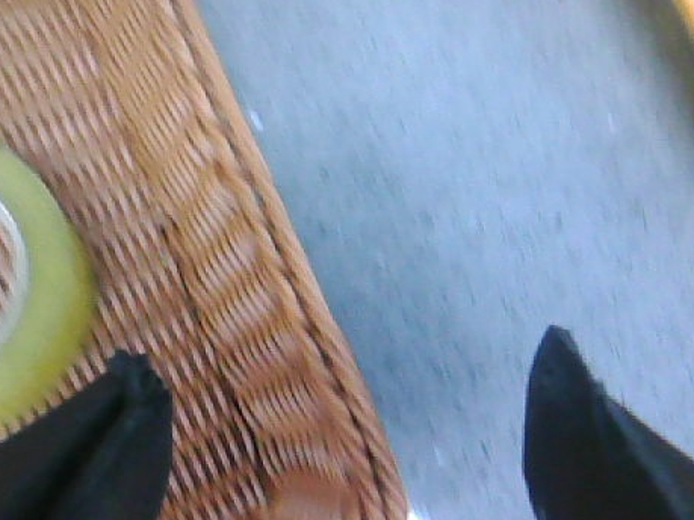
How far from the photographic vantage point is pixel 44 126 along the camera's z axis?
0.32 meters

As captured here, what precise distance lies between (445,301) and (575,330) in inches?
2.45

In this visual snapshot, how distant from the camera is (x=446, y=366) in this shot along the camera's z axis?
0.33 metres

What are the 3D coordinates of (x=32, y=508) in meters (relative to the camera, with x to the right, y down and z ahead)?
(-0.031, 0.025, 0.076)

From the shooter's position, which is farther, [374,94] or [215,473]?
[374,94]

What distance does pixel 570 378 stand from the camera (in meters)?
0.10

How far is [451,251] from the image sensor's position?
1.122 feet

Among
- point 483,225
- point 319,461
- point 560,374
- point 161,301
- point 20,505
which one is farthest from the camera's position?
point 483,225

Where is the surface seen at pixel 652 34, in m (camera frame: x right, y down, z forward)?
(0.161, -0.119, 0.388)

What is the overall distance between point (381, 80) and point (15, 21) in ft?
0.54

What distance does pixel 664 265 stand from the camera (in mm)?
354

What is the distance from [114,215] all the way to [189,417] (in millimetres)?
89

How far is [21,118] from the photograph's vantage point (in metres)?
0.32

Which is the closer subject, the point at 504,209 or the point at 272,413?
the point at 272,413

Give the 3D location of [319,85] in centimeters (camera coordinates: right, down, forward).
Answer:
(-1.3, -8.4, 35.5)

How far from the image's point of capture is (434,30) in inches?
14.64

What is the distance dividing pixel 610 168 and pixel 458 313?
0.11m

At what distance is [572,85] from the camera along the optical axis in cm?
37.4

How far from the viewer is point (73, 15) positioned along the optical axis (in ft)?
1.08

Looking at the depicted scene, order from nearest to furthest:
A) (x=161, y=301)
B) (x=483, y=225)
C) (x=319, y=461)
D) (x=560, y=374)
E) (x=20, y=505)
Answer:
(x=20, y=505)
(x=560, y=374)
(x=319, y=461)
(x=161, y=301)
(x=483, y=225)

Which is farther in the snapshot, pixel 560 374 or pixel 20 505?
pixel 560 374

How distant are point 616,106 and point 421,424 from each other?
0.622 feet

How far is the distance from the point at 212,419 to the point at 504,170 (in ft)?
0.59
